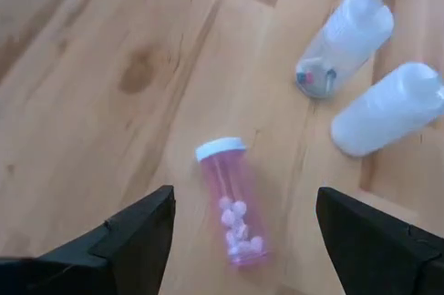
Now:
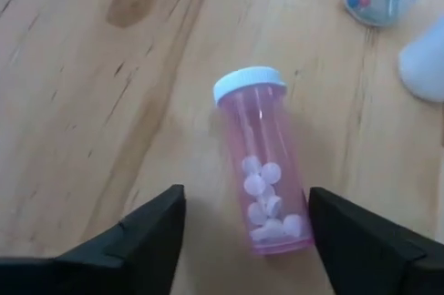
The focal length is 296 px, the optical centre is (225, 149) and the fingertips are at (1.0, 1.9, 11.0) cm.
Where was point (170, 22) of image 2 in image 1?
[166, 90]
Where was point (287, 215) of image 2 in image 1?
[253, 237]
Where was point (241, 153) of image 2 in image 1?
[217, 195]
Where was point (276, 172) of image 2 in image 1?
[243, 207]
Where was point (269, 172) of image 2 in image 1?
[238, 208]
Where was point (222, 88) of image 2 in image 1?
[202, 152]
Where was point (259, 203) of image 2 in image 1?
[232, 229]
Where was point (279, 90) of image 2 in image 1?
[242, 152]
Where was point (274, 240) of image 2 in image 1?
[245, 255]
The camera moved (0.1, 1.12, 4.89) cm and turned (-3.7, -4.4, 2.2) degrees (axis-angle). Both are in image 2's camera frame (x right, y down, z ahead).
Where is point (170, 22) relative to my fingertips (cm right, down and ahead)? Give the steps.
Match in image 1: (166, 90)
Lens distortion: small
With the camera's turn undone = (166, 90) rotated by (3.7, 4.4, -2.2) degrees = (186, 73)
Disparity in y = 73 - 22 = 51 px
Pixels from centre = 73 - 149 = -76 px
Depth = (focal length · move down - pixels from centre · move ahead) / disparity = (296 · 1.12 - (-76) · 4.89) / 51 = (331.52 - (-371.64)) / 51 = 703.16 / 51 = 13.8 cm
Right of the camera = (x - centre x) · depth / focal length = (170 - 225) · 13.8 / 296 = -2.6 cm
Down from the camera = (y - centre y) · depth / focal length = (22 - 149) · 13.8 / 296 = -5.9 cm
From the fingertips = (right, down, depth) - fingertips = (-2.6, -5.9, 13.8) - (1.0, 1.9, 11.0) = (-3.6, -7.8, 2.8) cm
If I closed now, would that point be between the fingertips? no
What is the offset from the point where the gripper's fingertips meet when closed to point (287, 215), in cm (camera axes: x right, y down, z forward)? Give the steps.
Match in image 1: (253, 237)
Lens distortion: small
With the camera's turn undone = (253, 237) rotated by (3.7, 4.4, -2.2) degrees = (278, 216)
Disparity in x = 278 - 287 = -9 px, too small to triangulate
Depth by eye ≈ 10.3 cm
Right of the camera = (x - centre x) · depth / focal length = (287 - 225) · 10.3 / 296 = 2.2 cm
Down from the camera = (y - centre y) · depth / focal length = (215 - 149) · 10.3 / 296 = 2.3 cm
From the fingertips = (right, down, depth) - fingertips = (2.2, 2.3, 10.3) - (1.0, 1.9, 11.0) = (1.2, 0.4, -0.7) cm
If I closed now, would that point be between the fingertips? yes
